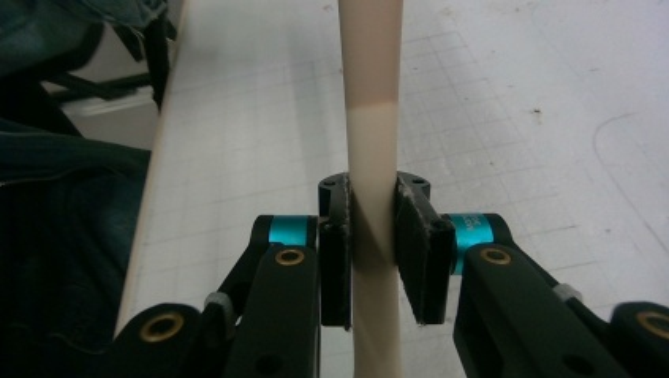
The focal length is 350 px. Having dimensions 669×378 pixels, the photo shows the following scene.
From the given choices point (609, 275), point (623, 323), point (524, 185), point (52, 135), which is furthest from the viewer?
point (52, 135)

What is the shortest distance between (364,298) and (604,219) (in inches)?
5.95

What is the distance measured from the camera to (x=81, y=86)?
1.319 m

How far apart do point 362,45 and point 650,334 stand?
0.076 meters

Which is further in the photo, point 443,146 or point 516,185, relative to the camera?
point 443,146

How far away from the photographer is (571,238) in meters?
0.170

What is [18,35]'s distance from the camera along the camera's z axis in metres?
0.281

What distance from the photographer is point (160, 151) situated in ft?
0.820

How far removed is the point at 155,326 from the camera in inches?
2.18

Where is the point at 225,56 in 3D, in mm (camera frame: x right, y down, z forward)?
(-97, -118, 304)

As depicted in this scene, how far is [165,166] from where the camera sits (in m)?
0.240

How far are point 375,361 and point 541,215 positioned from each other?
13.0cm

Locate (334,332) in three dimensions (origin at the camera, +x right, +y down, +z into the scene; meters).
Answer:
(0.000, 0.068, 0.163)

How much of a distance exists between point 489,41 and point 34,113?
451 millimetres

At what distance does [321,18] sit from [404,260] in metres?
0.288

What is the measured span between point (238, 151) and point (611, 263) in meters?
0.221

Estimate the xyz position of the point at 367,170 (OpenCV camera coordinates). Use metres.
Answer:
(0.009, -0.005, 0.091)

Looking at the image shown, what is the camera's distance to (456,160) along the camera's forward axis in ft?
0.677

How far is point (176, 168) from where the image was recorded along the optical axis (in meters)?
0.237

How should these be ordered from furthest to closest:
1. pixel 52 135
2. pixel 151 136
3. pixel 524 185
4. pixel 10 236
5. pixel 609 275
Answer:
pixel 151 136, pixel 52 135, pixel 10 236, pixel 524 185, pixel 609 275

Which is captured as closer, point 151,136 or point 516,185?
point 516,185

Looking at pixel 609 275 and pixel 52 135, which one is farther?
pixel 52 135

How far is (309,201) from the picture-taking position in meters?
0.206
